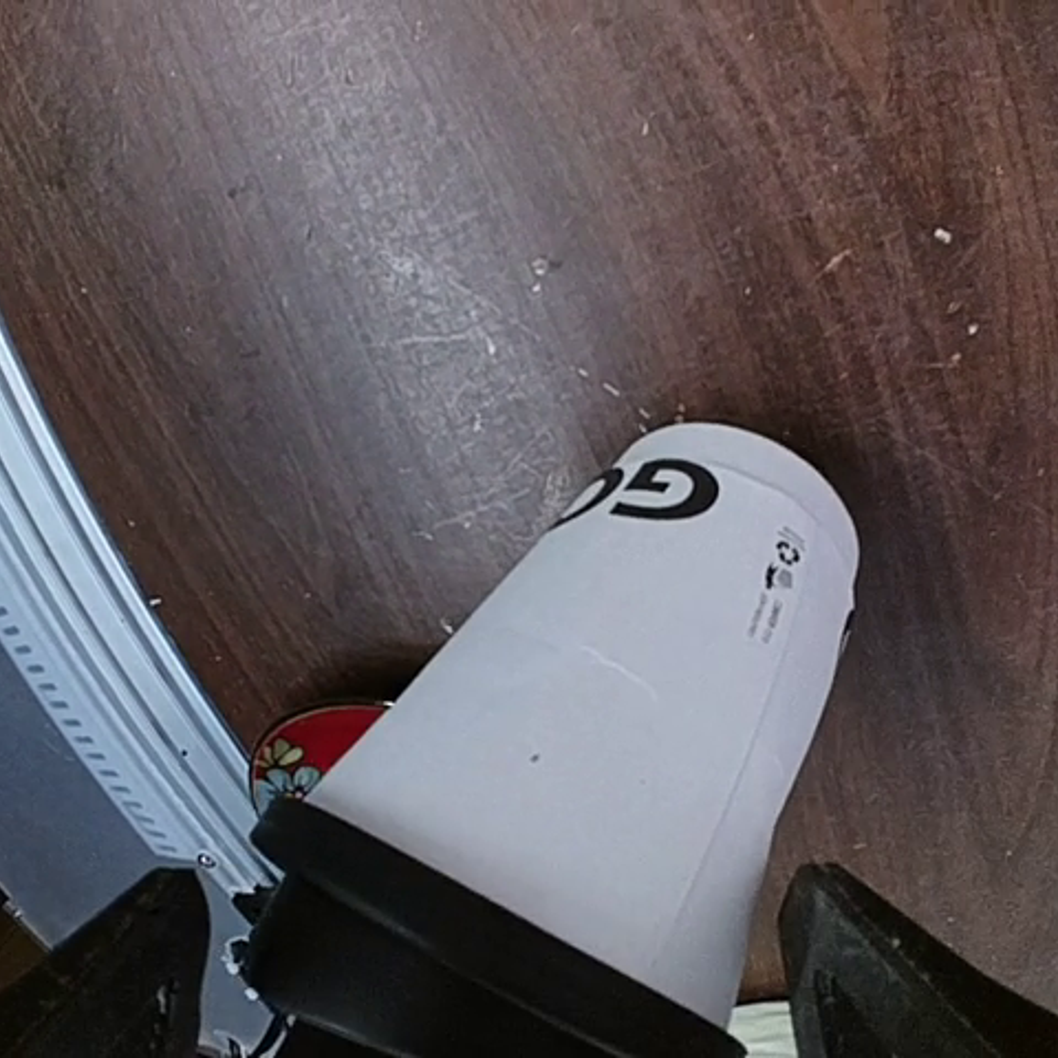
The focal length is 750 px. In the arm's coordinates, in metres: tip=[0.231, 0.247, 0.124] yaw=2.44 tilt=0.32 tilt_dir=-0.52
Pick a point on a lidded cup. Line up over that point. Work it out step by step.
Lidded cup: pixel (627, 706)
Going straight down, the gripper lands at: (629, 544)
Gap right in the image ≈ 0.012 m
Gap up in the image ≈ 0.025 m (measured parallel to the ground, though from here the point appears below the landing spot)
Image right, in the arm's axes = (cos(yaw), sin(yaw)) = (cos(2.44), sin(2.44)) = (-0.764, 0.645)
Image up, in the arm's axes = (-sin(yaw), cos(yaw)) = (-0.645, -0.764)
Move = gap right × image right + gap up × image up = 0.012 × (-0.764, 0.645) + 0.025 × (-0.645, -0.764) = (-0.025, -0.011) m
Goal = tip + move = (0.231, 0.247) + (-0.025, -0.011) = (0.206, 0.236) m
Length of the move = √((-0.025)² + (-0.011)²) = 0.027 m
Lined up before the move (within 0.02 m)? 0.027 ≥ 0.02, so no
